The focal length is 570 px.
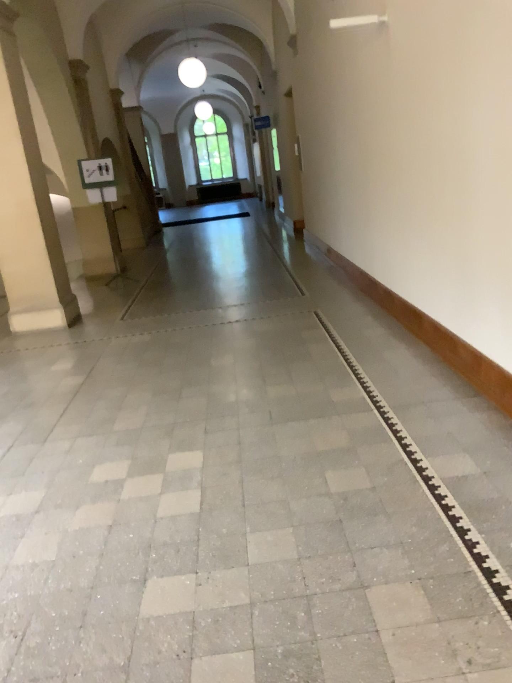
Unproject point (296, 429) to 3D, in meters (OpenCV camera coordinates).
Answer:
(0.23, 0.54, 3.24)

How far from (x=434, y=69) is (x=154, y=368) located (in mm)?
2875

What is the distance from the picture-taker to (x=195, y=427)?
11.3 ft

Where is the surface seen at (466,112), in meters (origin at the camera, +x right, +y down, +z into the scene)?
(1.17, -1.22, 3.16)

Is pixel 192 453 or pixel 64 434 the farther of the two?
pixel 64 434

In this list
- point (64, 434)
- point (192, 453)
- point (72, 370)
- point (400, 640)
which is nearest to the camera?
point (400, 640)

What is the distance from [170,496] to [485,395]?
184cm

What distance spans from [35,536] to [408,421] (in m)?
1.96

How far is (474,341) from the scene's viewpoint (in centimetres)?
340

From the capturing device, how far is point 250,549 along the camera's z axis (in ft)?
7.48

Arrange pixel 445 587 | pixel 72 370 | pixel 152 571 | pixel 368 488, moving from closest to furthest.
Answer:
pixel 445 587 → pixel 152 571 → pixel 368 488 → pixel 72 370

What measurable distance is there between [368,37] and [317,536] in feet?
13.9

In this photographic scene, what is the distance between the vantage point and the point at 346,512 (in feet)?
7.99

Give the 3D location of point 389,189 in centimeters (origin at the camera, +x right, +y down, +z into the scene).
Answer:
(112, -121, 479)

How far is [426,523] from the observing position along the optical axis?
2307mm

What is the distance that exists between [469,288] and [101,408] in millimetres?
2500

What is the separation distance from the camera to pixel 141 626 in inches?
77.3

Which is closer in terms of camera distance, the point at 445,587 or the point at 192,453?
the point at 445,587

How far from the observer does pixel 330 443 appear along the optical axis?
304cm

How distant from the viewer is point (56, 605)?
211 centimetres

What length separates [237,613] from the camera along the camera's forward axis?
1962 mm

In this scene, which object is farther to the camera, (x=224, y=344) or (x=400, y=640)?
(x=224, y=344)

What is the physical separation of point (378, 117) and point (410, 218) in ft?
3.60
